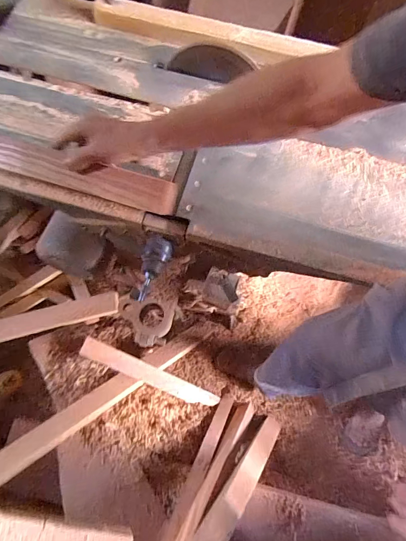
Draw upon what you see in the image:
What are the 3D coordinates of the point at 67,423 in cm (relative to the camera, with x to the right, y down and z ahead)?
(-34.8, 39.3, 84.8)

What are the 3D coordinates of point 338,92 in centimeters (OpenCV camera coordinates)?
(13.8, -18.1, 34.2)

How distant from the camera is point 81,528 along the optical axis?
523 mm

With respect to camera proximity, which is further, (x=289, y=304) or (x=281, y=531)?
(x=289, y=304)

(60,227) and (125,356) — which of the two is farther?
(125,356)

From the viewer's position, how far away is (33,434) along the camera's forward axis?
0.810m

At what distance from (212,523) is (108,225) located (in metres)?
0.645

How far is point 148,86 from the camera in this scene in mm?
693

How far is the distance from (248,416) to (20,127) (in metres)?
1.015

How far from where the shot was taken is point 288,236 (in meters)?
0.589

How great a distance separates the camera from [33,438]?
0.806 meters

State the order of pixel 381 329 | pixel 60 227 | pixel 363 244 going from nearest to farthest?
pixel 381 329
pixel 363 244
pixel 60 227

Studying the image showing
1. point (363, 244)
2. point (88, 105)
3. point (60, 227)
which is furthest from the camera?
point (60, 227)

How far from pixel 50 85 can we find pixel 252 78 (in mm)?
511

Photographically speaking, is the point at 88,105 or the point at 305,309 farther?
the point at 305,309

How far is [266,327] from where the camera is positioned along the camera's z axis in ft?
3.824

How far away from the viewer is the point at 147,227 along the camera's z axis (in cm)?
61.1

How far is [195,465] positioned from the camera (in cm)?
88.9

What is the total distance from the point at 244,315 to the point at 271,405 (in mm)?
340

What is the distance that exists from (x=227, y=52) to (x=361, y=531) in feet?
4.019

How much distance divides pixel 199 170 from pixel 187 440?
75.5 cm

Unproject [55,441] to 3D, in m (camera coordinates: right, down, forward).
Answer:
(-0.365, 0.424, 0.817)

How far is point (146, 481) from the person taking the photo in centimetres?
85.0
